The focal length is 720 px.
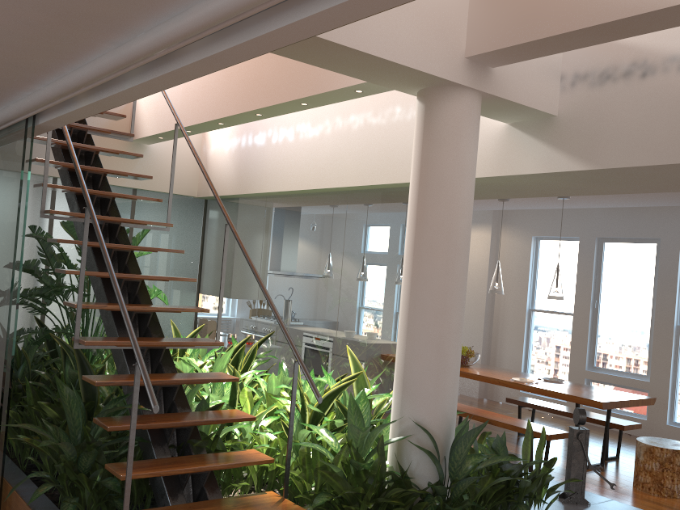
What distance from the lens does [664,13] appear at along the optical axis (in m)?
2.72

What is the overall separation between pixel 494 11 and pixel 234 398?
2.59 m

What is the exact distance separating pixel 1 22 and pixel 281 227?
4.02 metres

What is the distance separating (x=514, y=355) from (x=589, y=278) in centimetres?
155

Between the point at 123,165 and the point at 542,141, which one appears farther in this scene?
the point at 123,165

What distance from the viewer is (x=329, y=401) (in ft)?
14.1

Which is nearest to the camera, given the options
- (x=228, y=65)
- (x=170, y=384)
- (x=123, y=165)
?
(x=228, y=65)

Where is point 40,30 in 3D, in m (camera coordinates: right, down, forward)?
(-1.00, -0.75, 2.40)

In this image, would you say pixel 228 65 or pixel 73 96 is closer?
pixel 228 65

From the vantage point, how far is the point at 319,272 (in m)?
5.79

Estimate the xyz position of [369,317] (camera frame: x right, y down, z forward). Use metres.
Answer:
(0.21, 0.46, 5.26)

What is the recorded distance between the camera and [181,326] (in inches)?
289

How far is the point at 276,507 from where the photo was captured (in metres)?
3.25

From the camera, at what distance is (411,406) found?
349 centimetres

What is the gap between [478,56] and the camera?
3.42 meters

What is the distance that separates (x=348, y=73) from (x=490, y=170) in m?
1.25

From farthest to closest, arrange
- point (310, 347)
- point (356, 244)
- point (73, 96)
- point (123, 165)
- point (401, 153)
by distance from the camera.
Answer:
1. point (123, 165)
2. point (310, 347)
3. point (356, 244)
4. point (401, 153)
5. point (73, 96)

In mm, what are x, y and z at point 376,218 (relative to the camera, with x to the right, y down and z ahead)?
(269, -268, 5291)

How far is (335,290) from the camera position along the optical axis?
5.61 metres

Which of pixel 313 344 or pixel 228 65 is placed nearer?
pixel 228 65

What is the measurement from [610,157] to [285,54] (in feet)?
5.66

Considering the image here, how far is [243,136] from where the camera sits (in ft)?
21.8

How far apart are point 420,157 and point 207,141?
4114 mm
